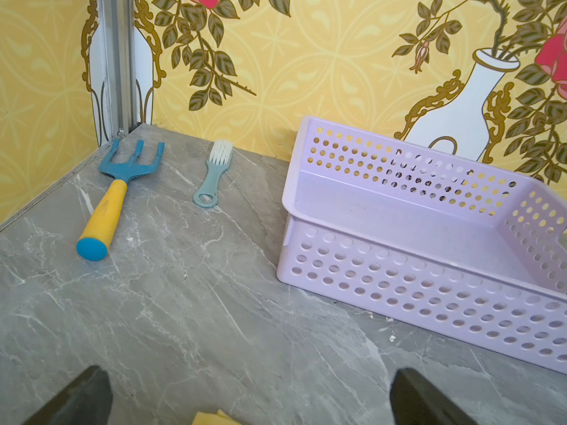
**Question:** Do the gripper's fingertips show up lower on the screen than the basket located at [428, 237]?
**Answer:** Yes.

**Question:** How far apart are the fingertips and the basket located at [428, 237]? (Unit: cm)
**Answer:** 39.1 centimeters in a straight line.

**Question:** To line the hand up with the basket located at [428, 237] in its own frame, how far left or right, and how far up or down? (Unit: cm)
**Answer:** You'd move 24.5 centimeters right and 11.7 centimeters down.

